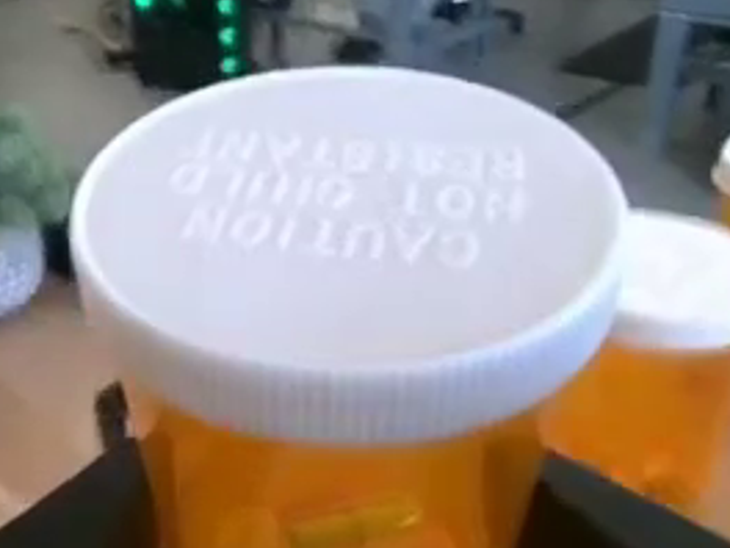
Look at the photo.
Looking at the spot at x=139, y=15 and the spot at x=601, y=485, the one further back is the spot at x=139, y=15.
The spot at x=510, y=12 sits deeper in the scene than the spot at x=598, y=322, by four hundred forty centimetres.
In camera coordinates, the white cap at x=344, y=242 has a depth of eight centimetres.
